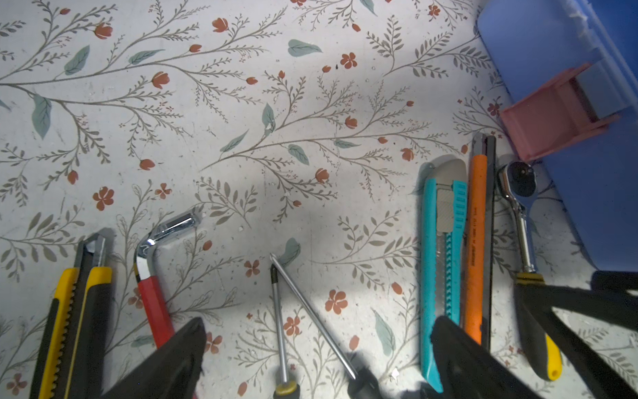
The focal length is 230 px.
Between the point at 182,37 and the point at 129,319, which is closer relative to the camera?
the point at 129,319

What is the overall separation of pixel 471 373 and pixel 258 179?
168 millimetres

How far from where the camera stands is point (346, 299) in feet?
0.578

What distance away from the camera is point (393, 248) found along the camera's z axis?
0.608 ft

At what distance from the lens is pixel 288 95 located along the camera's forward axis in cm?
20.9

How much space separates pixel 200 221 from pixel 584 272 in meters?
0.314

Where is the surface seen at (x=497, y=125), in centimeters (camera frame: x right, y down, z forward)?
(16.5, -6.4, 21.3)

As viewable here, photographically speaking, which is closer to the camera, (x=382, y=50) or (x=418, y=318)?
(x=418, y=318)

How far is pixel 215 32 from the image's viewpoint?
0.218m

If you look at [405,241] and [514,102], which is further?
[514,102]

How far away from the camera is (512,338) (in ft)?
0.578

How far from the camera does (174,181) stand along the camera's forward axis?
0.188 metres

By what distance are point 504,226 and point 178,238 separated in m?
0.265

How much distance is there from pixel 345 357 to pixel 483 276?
11.9 centimetres

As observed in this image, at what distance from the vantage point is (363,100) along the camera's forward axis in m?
0.211

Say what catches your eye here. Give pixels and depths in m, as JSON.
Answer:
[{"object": "pink latch", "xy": [555, 120], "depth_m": 0.178}, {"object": "yellow utility knife", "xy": [74, 313], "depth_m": 0.157}, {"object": "red hex key", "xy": [151, 294], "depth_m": 0.162}]

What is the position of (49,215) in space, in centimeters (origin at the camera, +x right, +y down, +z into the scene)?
(-20.8, 1.1, 17.8)

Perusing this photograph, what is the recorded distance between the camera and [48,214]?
17.8cm
